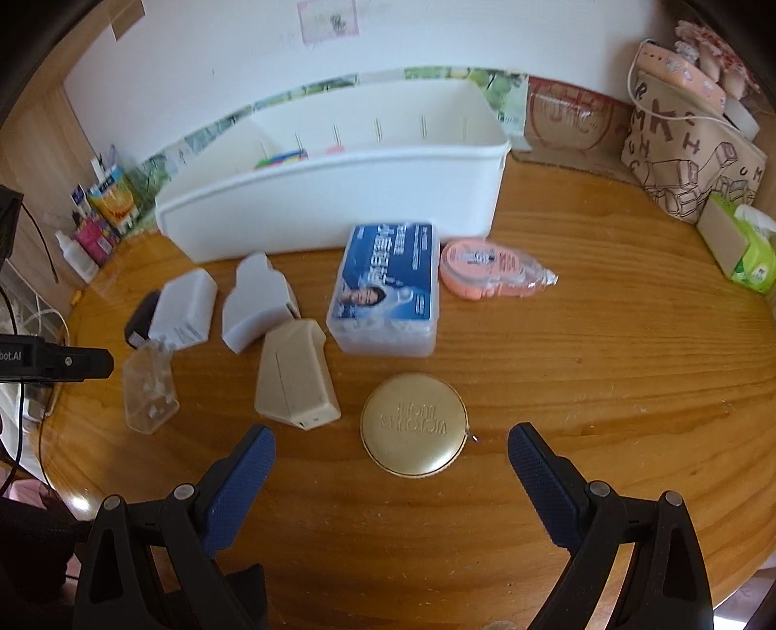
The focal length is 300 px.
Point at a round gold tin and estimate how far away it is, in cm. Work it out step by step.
Location: (415, 424)
Endpoints: (368, 398), (460, 453)
Size in pixels = √((460 - 368)² + (453 - 398)²) = 107 px
True size ≈ 5.3 cm
Depth = focal length · true size / size in pixels = 300 · 5.3 / 107 = 14.9 cm
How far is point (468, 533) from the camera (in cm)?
12.4
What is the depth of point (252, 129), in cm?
31.1
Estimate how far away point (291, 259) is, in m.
0.236
